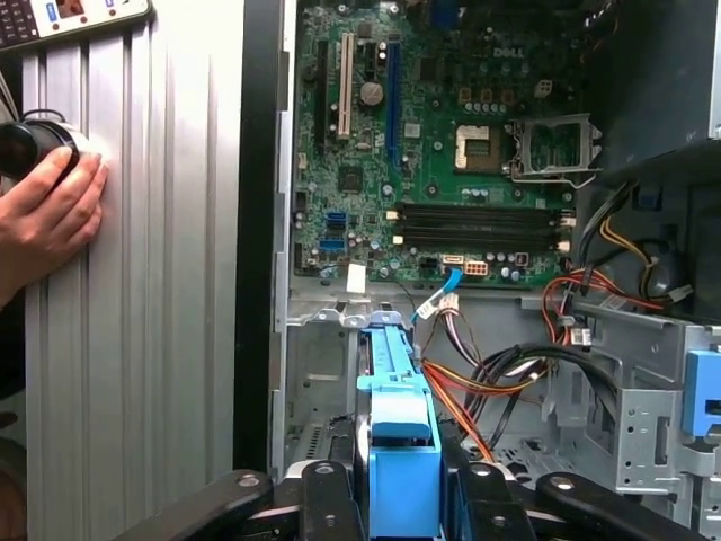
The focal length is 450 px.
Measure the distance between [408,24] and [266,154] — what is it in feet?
0.766

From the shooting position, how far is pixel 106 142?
0.407 m

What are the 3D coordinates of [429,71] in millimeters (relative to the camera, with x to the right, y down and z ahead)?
(60, -177, 384)

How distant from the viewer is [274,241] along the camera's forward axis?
9.42 inches

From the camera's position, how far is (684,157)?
0.947 ft

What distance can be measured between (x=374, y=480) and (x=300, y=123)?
1.085ft

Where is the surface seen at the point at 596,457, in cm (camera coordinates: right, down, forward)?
(18.0, 13.8, 33.7)

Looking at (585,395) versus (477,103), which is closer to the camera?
(585,395)

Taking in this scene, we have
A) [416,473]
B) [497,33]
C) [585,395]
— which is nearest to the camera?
[416,473]

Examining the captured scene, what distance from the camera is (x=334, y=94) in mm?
384

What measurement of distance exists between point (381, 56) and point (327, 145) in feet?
0.285

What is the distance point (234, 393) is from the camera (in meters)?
0.239

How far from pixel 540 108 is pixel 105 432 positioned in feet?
1.615

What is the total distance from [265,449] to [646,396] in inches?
8.44

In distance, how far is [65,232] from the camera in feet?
1.257

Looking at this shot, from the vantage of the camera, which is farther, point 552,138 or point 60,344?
point 60,344

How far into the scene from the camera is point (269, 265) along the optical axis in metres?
0.237

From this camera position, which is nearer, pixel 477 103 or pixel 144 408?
pixel 477 103

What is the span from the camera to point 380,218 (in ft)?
1.283

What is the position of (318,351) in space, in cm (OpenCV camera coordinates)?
(-3.9, 6.9, 41.2)

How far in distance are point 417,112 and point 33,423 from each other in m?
0.455

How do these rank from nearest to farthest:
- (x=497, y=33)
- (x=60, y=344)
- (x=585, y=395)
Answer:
(x=585, y=395), (x=497, y=33), (x=60, y=344)

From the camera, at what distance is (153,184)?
16.05 inches
